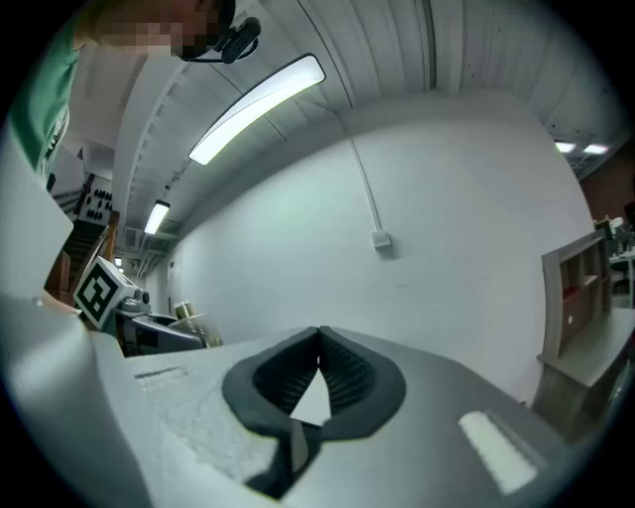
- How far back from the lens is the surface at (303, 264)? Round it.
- around 98 centimeters
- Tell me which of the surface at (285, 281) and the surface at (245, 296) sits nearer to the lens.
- the surface at (285, 281)
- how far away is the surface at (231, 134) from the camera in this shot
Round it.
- around 82 centimeters
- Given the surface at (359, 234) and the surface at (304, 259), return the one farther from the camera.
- the surface at (304, 259)
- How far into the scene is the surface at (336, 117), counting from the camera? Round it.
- around 106 centimeters
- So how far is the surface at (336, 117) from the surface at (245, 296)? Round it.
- around 177 centimeters
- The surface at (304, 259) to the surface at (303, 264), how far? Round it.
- around 3 centimeters
